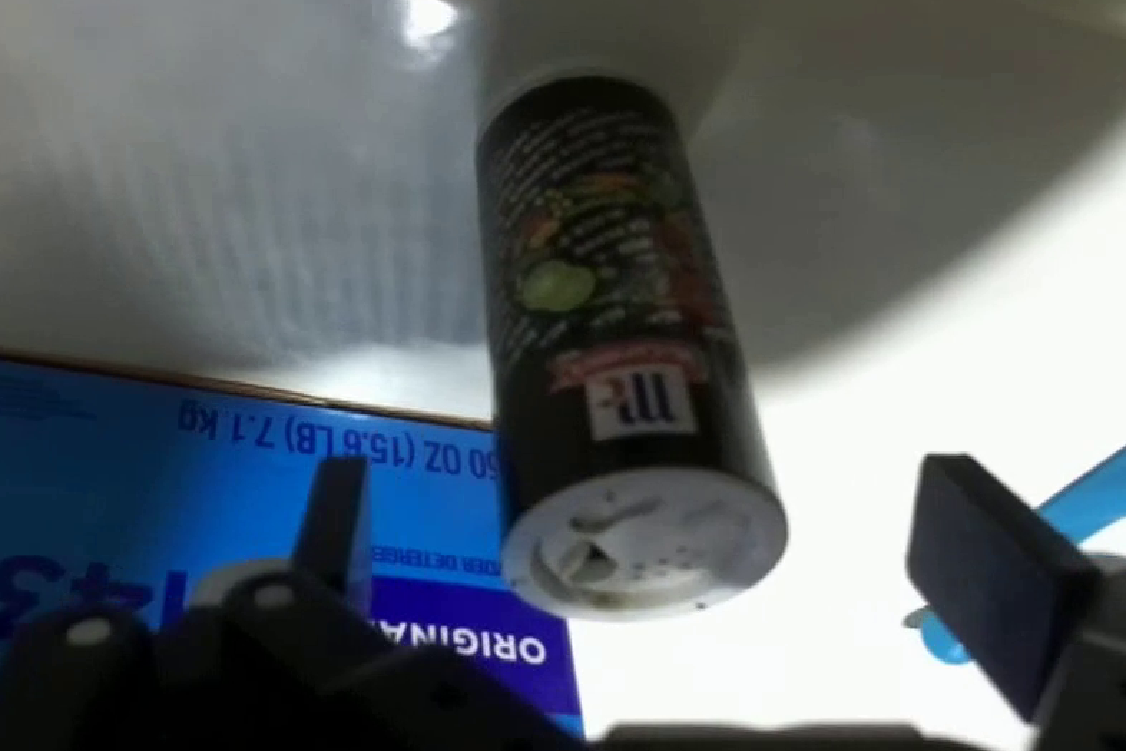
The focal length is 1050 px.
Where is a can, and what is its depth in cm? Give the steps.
Location: (621, 288)
Edge pixels: (490, 355), (736, 339)
Size in pixels = √((736 − 490)² + (355 − 339)²) = 247 px
Physical size ≈ 3.7 cm
Depth = focal length × physical size / size in pixels = 1050 × 3.7 / 247 = 15.7 cm
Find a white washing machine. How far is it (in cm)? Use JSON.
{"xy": [98, 175], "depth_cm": 20.8}
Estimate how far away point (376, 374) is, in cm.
25.7
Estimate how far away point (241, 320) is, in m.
0.240
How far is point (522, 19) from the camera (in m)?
0.189
